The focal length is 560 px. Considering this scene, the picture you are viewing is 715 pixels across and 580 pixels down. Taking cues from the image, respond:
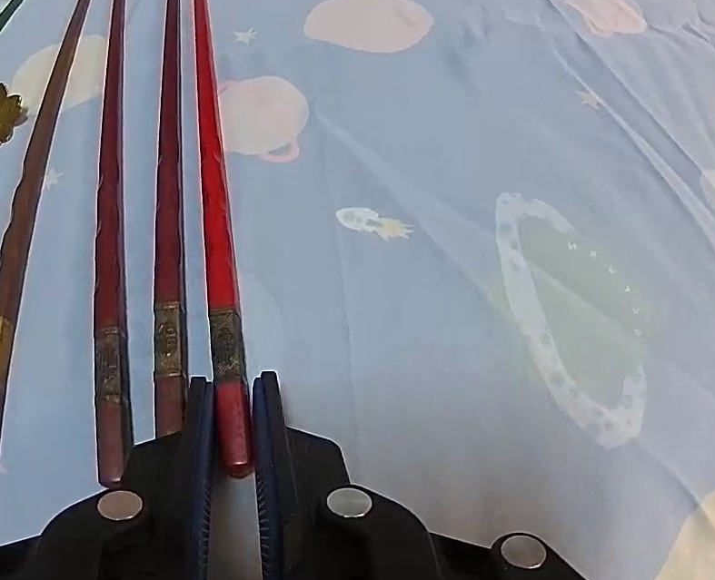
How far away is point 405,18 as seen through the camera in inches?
7.82

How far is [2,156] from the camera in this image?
16.4 centimetres

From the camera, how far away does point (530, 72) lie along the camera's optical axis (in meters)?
0.183

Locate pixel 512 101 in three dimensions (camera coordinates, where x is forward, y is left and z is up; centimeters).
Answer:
(17.6, -5.4, 6.1)

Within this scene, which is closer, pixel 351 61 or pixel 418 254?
pixel 418 254

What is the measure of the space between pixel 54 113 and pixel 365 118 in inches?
4.35

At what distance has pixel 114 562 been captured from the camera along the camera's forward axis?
67 millimetres

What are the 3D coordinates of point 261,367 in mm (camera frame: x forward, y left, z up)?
(130, 22, -18)

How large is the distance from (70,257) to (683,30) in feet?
0.875

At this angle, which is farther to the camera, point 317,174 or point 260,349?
point 317,174

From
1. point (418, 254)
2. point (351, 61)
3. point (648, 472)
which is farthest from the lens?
point (351, 61)

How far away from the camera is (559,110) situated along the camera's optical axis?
6.86 inches

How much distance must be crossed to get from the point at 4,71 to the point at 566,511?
0.252m

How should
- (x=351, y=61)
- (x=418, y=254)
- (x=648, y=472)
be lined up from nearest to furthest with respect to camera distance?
(x=648, y=472), (x=418, y=254), (x=351, y=61)

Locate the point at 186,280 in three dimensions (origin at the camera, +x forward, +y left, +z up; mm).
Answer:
(141, 44, 2)

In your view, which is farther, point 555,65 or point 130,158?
point 555,65

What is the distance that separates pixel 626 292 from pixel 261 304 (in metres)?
0.097

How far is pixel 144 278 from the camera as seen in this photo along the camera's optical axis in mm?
141

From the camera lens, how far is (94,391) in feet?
0.407

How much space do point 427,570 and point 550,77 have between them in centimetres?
16.9

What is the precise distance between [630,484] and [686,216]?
85 mm

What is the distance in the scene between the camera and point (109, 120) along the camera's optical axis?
0.554 ft

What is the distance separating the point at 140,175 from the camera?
159mm
